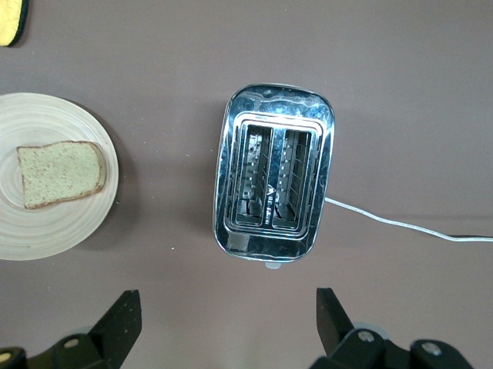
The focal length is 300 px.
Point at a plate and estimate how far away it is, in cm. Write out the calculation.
Position in the image: (35, 119)
Edges: (59, 98), (59, 252)
Apparent size = 252 − 98 = 154 px
True size ≈ 29.7 cm
Distance from the camera = focal length × true size ÷ apparent size = 300 × 29.7 ÷ 154 = 57.9 cm
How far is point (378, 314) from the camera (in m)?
0.637
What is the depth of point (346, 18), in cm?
53.8
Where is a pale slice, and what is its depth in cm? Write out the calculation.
Position in the image: (64, 171)
Edges: (22, 178), (105, 167)
Apparent size = √((105 − 22)² + (178 − 167)²) = 84 px
True size ≈ 16.2 cm
Distance from the camera = focal length × true size ÷ apparent size = 300 × 16.2 ÷ 84 = 57.9 cm
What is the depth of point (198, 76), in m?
0.555
